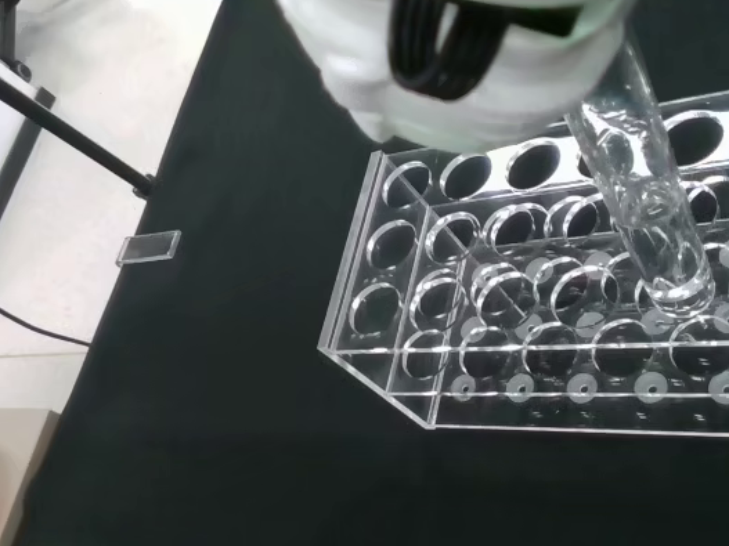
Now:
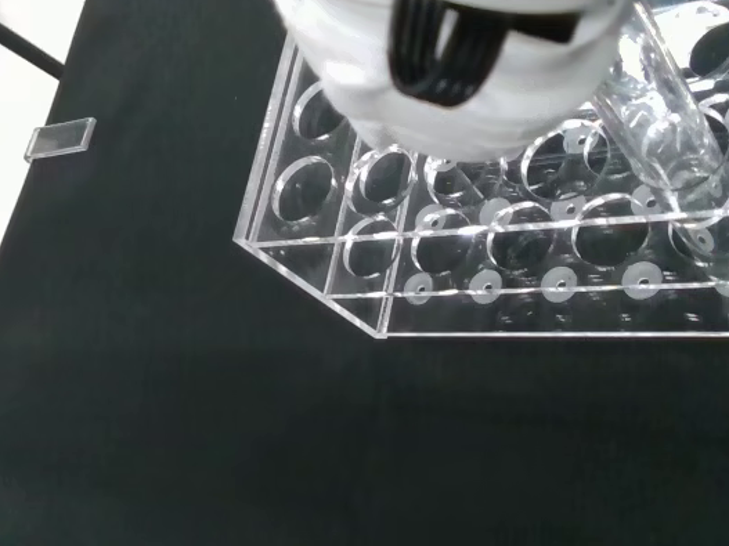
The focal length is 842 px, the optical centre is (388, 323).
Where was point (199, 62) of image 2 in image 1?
[274, 188]
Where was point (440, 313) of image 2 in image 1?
[481, 409]
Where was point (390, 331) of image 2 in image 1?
[438, 423]
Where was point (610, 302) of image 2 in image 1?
[624, 405]
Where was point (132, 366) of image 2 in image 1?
[210, 448]
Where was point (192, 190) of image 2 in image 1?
[266, 296]
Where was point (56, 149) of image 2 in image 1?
[144, 257]
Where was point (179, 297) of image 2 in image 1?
[253, 389]
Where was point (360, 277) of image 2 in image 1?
[416, 378]
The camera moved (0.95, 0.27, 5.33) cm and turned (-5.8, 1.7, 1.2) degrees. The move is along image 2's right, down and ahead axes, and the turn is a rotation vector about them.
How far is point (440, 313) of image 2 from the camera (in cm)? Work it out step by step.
In image 1: (481, 409)
Lens distortion: small
With the camera's turn undone = (481, 409) rotated by (5.8, -1.7, -1.2) degrees = (456, 322)
Shift in x = 456 - 440 = 16 px
Pixels from centre = 456 - 388 = 68 px
Depth = (focal length * move right - pixels from centre * move ahead) / shift = (842 * 0.95 - 68 * 5.33) / 16 = (799.9 - 362.44) / 16 = 437.46 / 16 = 27.3 cm
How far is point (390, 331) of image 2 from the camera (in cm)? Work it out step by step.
In image 1: (438, 423)
Lens distortion: small
With the camera's turn undone = (438, 423) rotated by (5.8, -1.7, -1.2) degrees = (414, 336)
Shift in x = 414 - 390 = 24 px
Pixels from centre = 414 - 388 = 26 px
Depth = (focal length * move right - pixels from centre * move ahead) / shift = (842 * 0.95 - 26 * 5.33) / 24 = (799.9 - 138.58) / 24 = 661.32 / 24 = 27.6 cm
